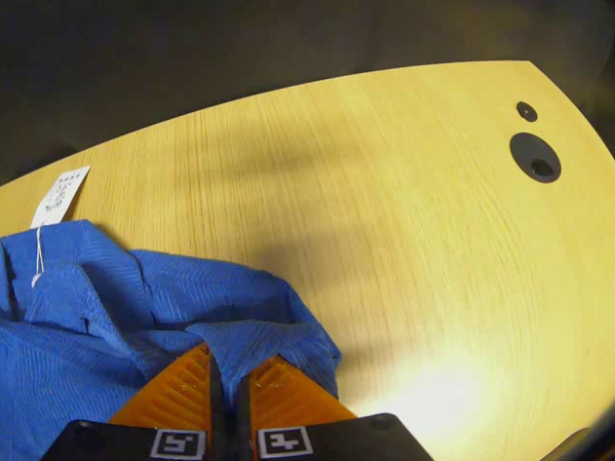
the table near (420, 248) distance from lens (millimeters): 195
distant one of the point at (405, 12), the point at (206, 304): point at (405, 12)
depth at the point at (302, 188) (millimeters): 222
